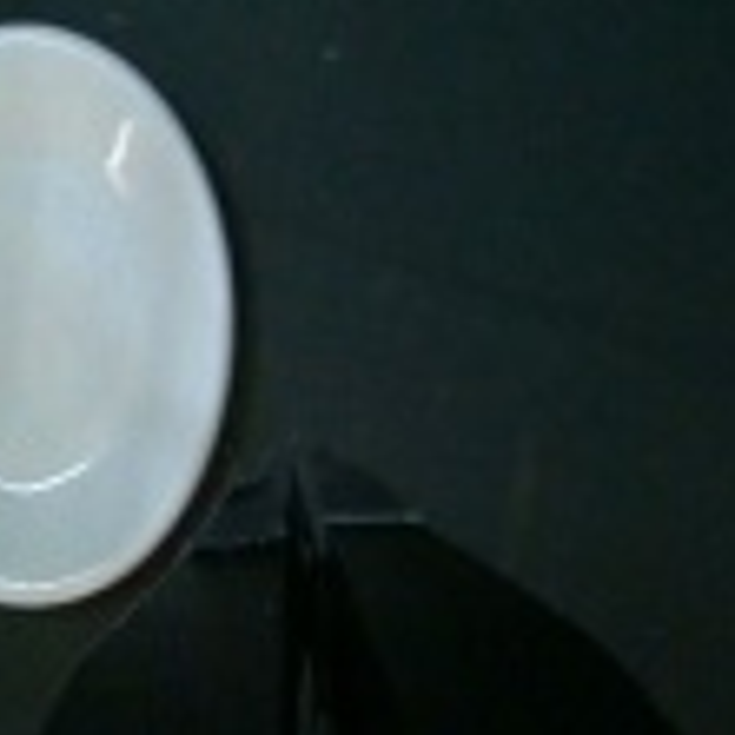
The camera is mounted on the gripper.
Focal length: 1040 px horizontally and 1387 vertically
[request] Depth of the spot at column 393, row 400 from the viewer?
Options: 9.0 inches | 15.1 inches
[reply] 9.0 inches
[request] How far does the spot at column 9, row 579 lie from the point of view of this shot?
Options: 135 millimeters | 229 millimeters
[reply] 229 millimeters
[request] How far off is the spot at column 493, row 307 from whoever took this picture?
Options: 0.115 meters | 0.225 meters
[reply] 0.225 meters
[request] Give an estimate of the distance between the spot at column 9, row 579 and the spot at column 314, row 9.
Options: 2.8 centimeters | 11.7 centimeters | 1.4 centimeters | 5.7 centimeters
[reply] 11.7 centimeters
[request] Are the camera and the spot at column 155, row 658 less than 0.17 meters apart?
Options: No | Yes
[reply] Yes
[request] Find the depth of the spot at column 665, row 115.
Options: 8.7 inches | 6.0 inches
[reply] 8.7 inches
